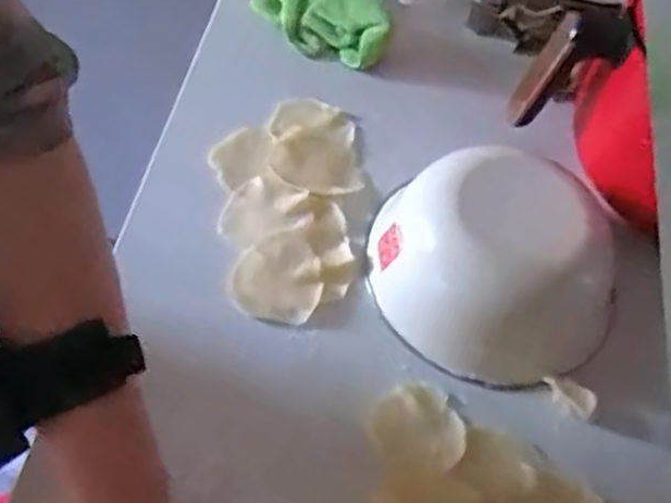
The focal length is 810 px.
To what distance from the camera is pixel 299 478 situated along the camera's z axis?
0.539m

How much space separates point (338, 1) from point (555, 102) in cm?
22.2

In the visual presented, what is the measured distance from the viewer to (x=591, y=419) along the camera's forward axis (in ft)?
1.936

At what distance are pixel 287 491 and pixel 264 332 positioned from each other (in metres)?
0.116

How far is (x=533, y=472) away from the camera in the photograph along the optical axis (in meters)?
0.559

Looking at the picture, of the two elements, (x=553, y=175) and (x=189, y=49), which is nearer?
(x=553, y=175)

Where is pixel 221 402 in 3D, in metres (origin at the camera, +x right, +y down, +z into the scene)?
(-0.079, 0.104, 0.561)

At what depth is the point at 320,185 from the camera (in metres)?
0.664

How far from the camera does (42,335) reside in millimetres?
408

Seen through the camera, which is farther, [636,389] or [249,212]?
[249,212]

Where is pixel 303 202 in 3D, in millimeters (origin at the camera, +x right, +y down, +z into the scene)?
(-26, -40, 655)

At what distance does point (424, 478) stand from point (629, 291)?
19.4cm

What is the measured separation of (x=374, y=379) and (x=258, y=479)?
0.108 metres

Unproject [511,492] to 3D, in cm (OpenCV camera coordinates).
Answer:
(11.6, 15.9, 54.8)

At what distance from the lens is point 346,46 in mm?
748

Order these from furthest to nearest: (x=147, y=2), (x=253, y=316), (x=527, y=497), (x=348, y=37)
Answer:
(x=147, y=2)
(x=348, y=37)
(x=253, y=316)
(x=527, y=497)

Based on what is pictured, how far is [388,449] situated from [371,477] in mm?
23

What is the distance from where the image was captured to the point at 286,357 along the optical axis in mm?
586

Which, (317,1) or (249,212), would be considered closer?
(249,212)

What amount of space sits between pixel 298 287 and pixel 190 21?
44.6 centimetres

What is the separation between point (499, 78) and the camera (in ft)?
2.651

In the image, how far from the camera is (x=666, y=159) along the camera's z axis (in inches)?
25.81

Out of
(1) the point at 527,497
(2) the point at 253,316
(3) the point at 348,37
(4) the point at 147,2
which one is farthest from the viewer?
(4) the point at 147,2
